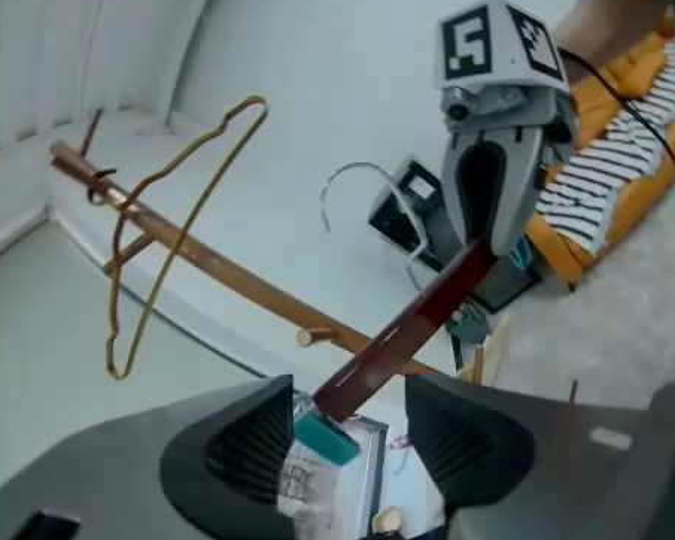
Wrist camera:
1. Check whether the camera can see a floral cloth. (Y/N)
N
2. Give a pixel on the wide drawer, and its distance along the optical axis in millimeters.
This image doesn't seem to have a wide drawer in it.
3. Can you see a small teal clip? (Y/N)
Y
